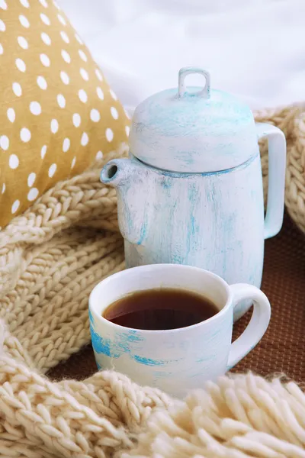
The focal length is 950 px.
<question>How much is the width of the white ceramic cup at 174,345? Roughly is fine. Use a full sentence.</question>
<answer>Width-wise, the white ceramic cup at 174,345 comes in at 5 inches.</answer>
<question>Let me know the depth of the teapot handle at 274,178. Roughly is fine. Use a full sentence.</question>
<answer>The picture puts the teapot handle at 274,178 at a depth of 30 inches.</answer>
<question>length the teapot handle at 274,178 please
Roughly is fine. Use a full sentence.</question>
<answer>At full length, the teapot handle at 274,178 measures close to 3 inches.</answer>
